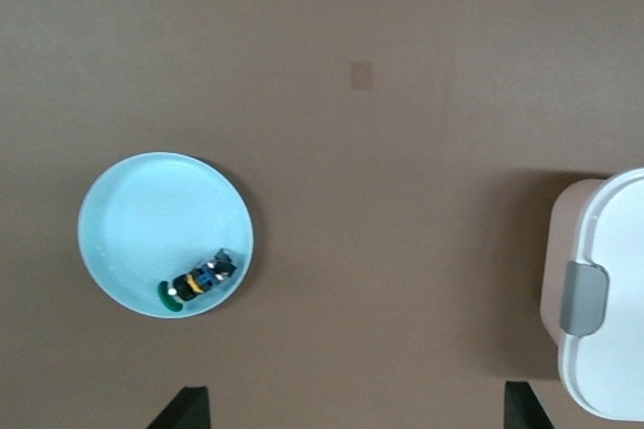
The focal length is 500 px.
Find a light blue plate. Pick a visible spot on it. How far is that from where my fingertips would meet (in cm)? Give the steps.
Where the fingertips would meet: pixel (360, 394), depth ≈ 16.4 cm
Light blue plate: pixel (157, 215), depth ≈ 54.9 cm
Ahead = object depth - fingertip depth = 54.9 - 16.4 = 38.5 cm
Right of the fingertips ≈ -24.8 cm
Down from the fingertips ≈ -5.1 cm
Distance = √(ahead² + right² + down²) = √(38.5² + (-24.8)² + (-5.1)²) = 46.1 cm
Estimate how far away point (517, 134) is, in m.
0.563
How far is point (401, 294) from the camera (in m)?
0.582
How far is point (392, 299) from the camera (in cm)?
58.2
